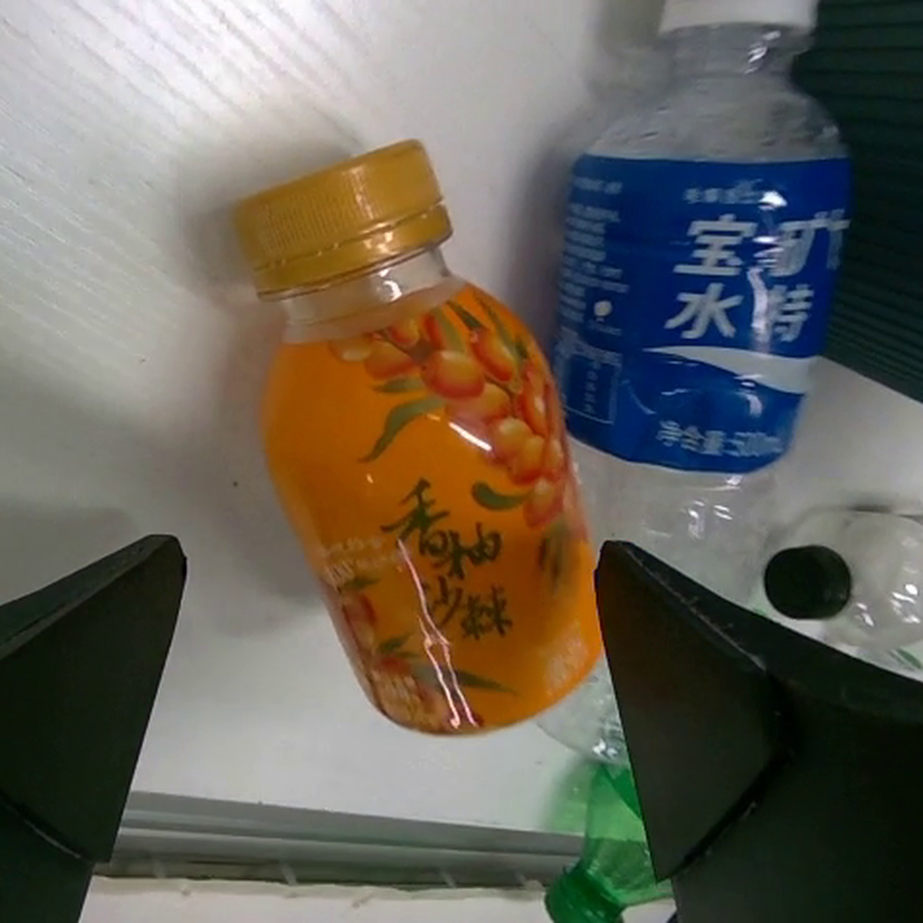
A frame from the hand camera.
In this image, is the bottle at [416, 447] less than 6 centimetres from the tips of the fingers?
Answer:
Yes.
